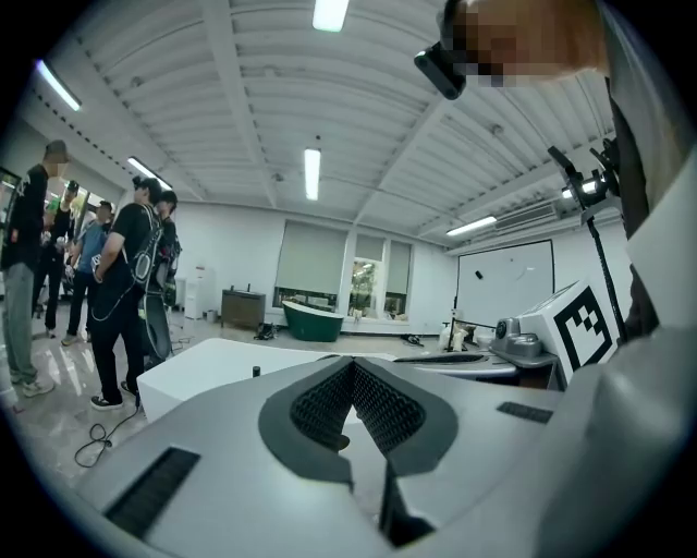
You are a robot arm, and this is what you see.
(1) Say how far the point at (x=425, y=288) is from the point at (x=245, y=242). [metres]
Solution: Around 4.694 metres.
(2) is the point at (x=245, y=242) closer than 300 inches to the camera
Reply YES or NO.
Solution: YES
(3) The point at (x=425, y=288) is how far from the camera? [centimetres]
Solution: About 428.9 centimetres from the camera.
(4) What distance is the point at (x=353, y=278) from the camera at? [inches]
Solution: Its depth is about 157.6 inches.
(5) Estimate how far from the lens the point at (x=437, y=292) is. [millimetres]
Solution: 4364 millimetres, roughly.
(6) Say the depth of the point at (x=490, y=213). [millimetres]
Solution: That's 2562 millimetres.
